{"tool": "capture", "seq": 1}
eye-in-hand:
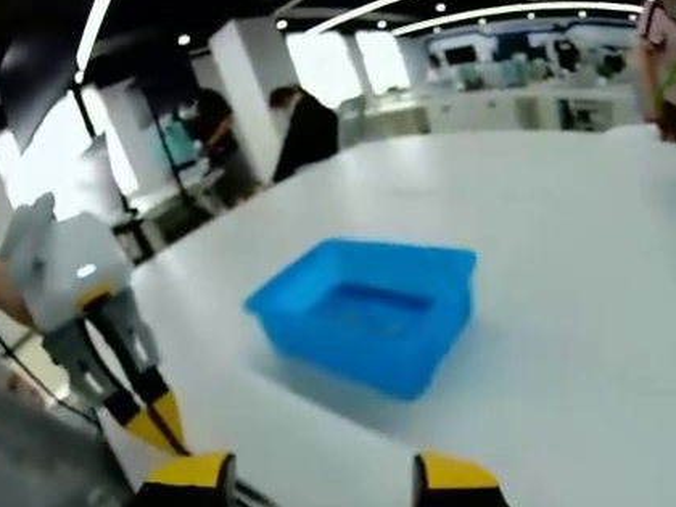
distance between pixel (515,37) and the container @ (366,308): 216.6 inches.
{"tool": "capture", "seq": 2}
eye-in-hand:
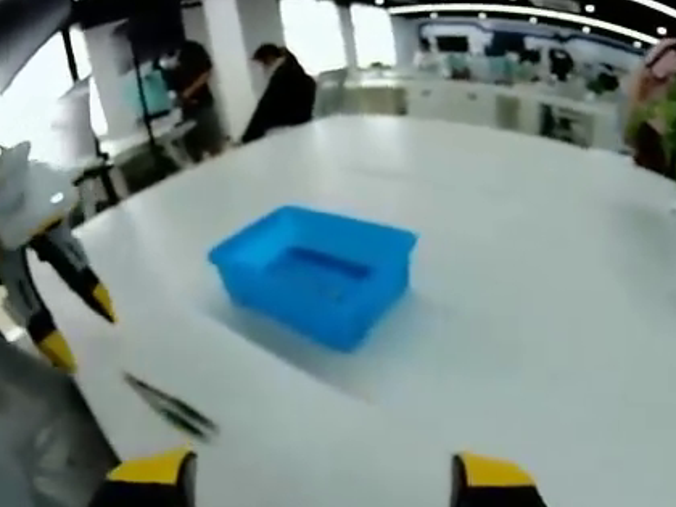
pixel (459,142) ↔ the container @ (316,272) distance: 24.5 inches.
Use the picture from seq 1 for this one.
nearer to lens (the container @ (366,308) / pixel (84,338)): Pixel (84,338).
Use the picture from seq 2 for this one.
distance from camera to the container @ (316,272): 14.1 inches.
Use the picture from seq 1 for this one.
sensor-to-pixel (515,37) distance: 150.5 inches.
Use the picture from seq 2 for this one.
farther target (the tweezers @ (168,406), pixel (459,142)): Pixel (459,142).
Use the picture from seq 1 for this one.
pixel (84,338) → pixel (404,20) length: 248.1 inches.
